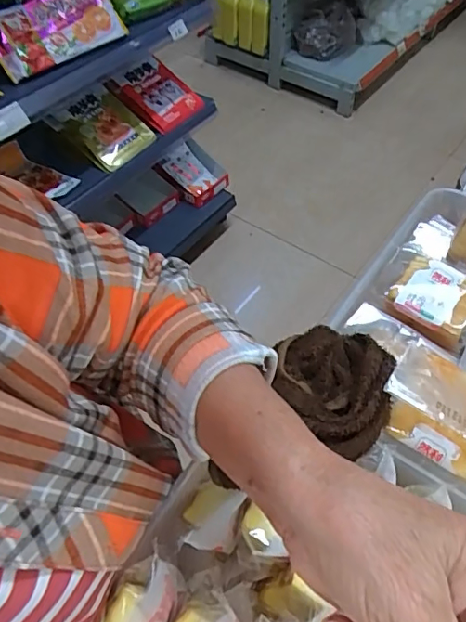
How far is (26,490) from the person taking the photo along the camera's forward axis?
0.229 metres

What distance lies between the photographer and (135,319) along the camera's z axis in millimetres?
300

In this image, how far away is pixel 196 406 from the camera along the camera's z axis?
275 mm

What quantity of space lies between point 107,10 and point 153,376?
675mm

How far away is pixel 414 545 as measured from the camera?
7.44 inches

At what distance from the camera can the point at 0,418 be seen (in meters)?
0.207

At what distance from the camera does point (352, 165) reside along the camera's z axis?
1.694 metres

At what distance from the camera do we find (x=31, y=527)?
230 mm

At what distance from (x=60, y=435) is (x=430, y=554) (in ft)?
0.505

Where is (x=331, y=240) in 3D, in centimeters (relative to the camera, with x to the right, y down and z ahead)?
(33.2, -23.5, 171.8)

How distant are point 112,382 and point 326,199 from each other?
1.476 m

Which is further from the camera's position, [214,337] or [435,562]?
[214,337]

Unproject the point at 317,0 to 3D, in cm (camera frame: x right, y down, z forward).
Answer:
(23.1, -85.6, 137.0)

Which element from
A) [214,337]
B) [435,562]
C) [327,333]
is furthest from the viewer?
[327,333]

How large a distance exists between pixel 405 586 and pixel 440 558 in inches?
0.64

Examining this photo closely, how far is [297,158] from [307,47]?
1.108ft

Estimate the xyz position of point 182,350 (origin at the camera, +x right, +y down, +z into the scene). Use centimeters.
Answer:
(-2.7, 2.1, 28.7)

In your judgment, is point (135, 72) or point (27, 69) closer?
point (27, 69)

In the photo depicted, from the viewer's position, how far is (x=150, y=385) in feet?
0.985

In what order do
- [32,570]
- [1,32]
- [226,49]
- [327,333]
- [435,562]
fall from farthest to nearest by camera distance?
1. [226,49]
2. [1,32]
3. [327,333]
4. [32,570]
5. [435,562]

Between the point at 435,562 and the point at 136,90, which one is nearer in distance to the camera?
the point at 435,562

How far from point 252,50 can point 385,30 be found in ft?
1.571

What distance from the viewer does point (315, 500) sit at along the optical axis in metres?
0.207
